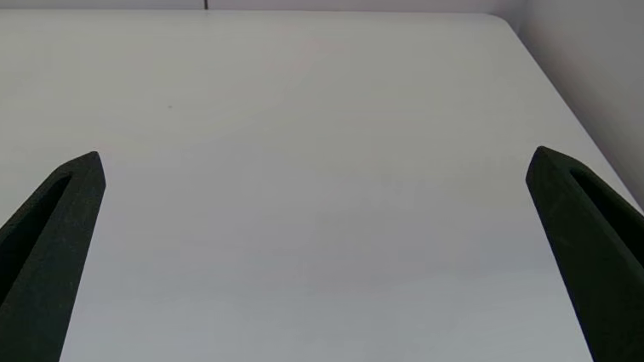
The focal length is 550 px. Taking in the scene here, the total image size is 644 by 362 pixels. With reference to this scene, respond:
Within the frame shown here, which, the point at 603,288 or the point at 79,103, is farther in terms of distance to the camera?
the point at 79,103

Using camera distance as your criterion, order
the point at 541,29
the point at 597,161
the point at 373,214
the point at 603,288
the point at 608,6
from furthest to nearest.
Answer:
1. the point at 541,29
2. the point at 608,6
3. the point at 597,161
4. the point at 373,214
5. the point at 603,288

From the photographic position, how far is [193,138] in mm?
474

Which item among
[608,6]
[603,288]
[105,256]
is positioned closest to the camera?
[603,288]

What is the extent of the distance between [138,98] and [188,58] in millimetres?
95

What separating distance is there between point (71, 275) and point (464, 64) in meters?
0.565

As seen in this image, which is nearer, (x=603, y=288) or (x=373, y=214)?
(x=603, y=288)

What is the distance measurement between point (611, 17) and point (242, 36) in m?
0.374

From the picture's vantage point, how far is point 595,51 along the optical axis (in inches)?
22.34

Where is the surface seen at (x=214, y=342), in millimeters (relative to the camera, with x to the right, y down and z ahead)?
(-63, 95, 314)

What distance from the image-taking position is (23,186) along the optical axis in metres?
0.410

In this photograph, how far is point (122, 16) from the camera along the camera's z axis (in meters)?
0.666

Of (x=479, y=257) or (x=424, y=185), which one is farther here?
(x=424, y=185)

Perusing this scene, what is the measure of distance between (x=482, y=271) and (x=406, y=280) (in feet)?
0.173

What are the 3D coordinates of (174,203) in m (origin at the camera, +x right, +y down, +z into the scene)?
(-0.112, 0.017, 0.405)

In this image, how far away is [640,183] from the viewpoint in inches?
19.45

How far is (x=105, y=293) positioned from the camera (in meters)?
0.335

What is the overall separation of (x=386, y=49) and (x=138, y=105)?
0.282 m

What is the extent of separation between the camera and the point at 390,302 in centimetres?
34.9

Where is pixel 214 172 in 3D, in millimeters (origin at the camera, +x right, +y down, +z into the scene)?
(-87, -7, 437)

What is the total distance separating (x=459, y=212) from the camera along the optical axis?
0.418 meters

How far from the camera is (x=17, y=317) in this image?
76mm

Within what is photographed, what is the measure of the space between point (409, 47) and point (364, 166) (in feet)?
0.768
